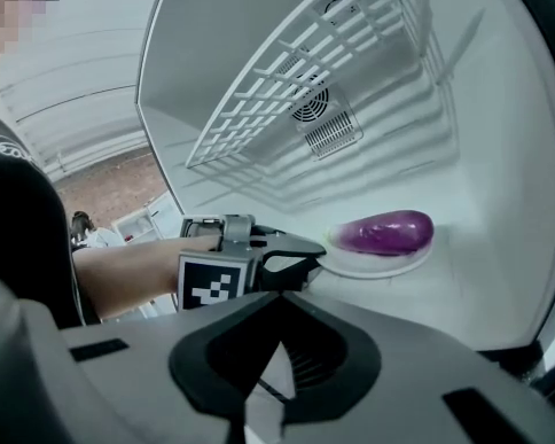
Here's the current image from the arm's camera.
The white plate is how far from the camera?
20.4 centimeters
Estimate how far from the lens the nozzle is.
not in frame
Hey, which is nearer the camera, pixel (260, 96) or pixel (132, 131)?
pixel (260, 96)
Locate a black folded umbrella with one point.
black folded umbrella not found
